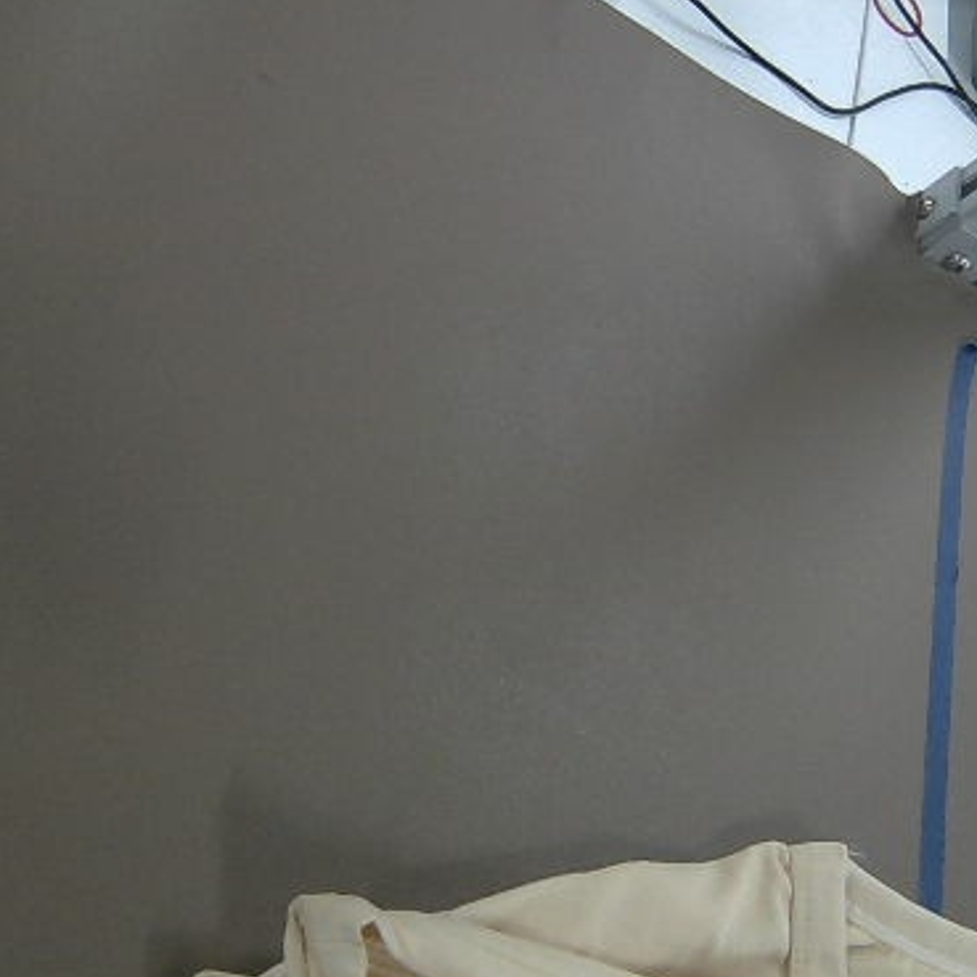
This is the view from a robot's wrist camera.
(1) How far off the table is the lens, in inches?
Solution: 11.6 in
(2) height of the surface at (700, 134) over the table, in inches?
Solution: 0.0 in
